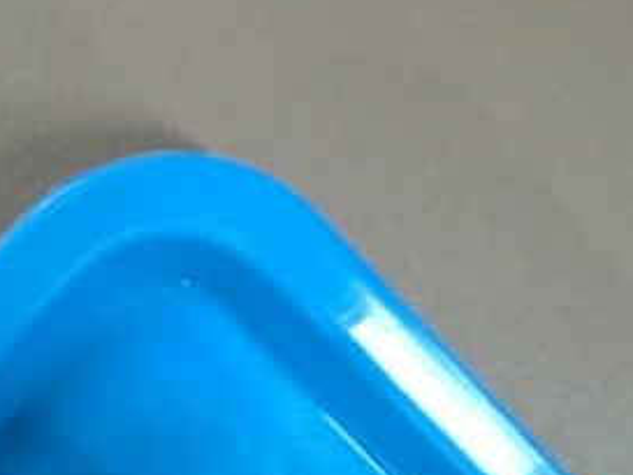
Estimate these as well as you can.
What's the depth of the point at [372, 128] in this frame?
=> around 0.194 m
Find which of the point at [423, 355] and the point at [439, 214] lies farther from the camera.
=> the point at [439, 214]
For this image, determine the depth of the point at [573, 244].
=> around 0.203 m
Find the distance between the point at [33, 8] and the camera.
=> around 0.180 m
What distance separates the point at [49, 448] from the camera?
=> around 0.179 m
